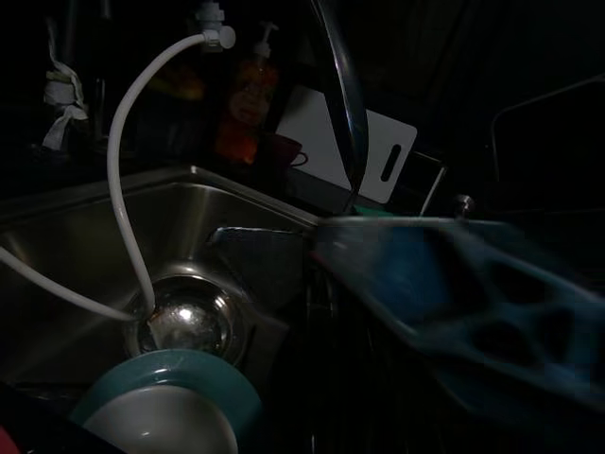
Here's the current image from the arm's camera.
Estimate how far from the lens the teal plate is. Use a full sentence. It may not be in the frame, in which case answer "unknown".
The distance from the camera to the teal plate comes out to 0.409 m.
